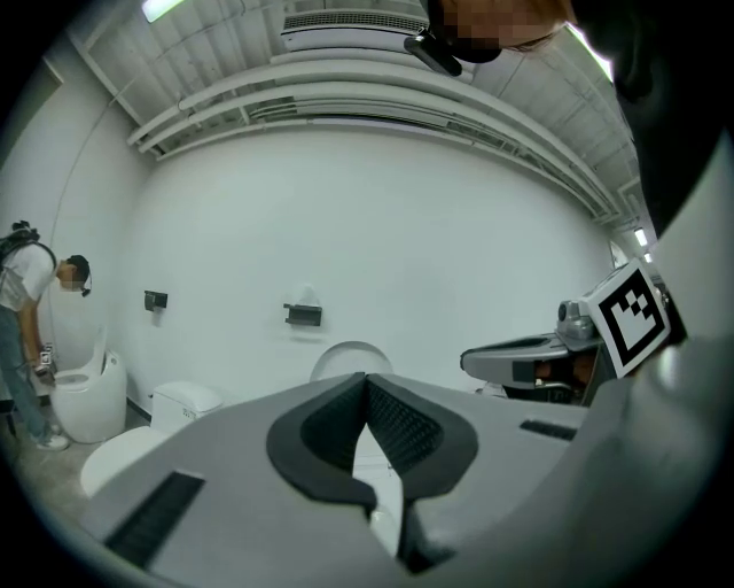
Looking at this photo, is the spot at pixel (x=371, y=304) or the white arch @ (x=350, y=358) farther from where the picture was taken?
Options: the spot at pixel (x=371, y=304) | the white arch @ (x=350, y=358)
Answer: the spot at pixel (x=371, y=304)
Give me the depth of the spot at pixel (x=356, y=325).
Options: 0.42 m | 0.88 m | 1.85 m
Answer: 0.88 m
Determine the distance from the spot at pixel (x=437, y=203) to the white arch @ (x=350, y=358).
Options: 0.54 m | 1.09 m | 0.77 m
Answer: 1.09 m
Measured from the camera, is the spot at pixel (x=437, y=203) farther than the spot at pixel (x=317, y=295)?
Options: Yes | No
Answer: Yes
